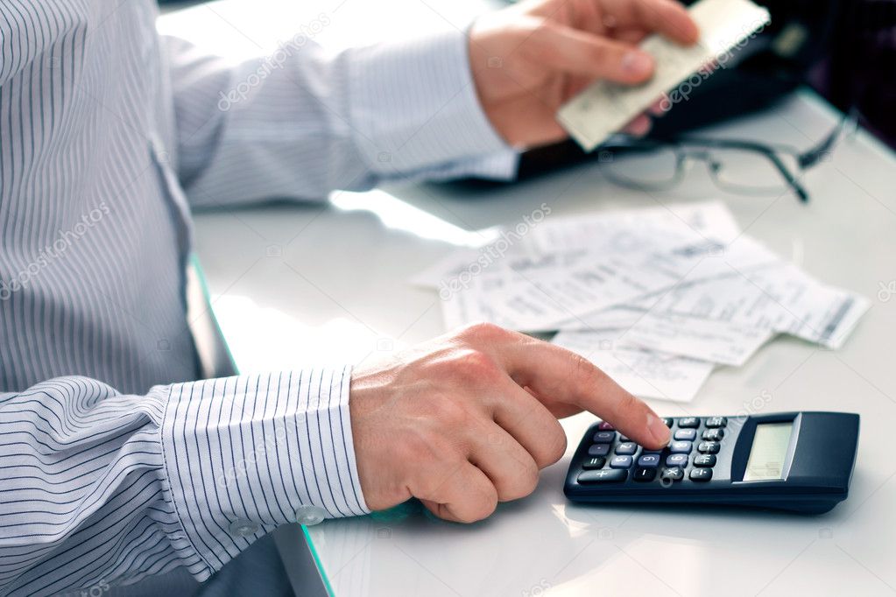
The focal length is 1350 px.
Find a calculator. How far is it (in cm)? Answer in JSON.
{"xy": [723, 463], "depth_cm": 56.0}
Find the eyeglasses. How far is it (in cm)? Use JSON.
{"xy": [718, 162], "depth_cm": 84.0}
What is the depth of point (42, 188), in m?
0.67
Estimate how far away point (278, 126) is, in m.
0.85
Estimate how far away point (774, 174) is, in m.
0.83
